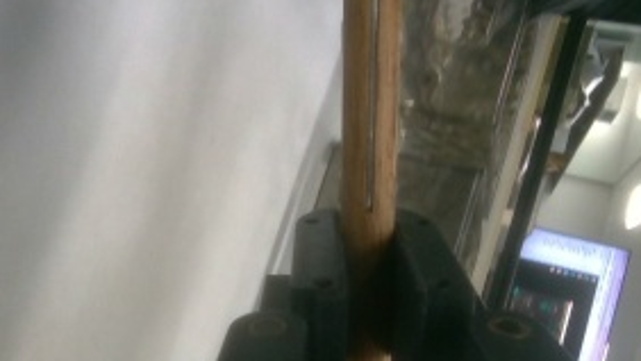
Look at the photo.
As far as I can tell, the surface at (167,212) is 15 cm from the camera.
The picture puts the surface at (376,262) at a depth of 8 cm.
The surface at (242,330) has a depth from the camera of 7 cm.
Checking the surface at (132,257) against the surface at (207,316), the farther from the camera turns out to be the surface at (207,316).
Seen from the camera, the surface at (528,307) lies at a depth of 176 cm.
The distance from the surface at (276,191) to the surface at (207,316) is 6 cm.
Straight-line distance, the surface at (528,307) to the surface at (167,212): 185 cm.
